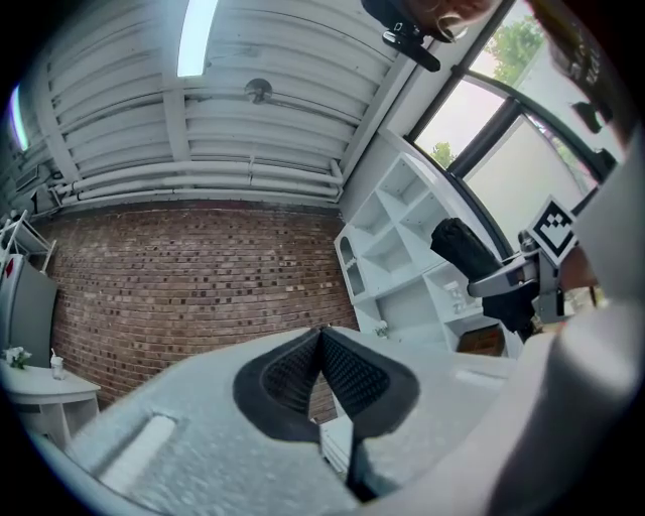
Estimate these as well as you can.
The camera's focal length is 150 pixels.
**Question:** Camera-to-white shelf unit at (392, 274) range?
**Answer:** 1150 mm or so.

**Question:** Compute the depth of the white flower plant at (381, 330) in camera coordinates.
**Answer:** The white flower plant at (381, 330) sits about 999 mm away.

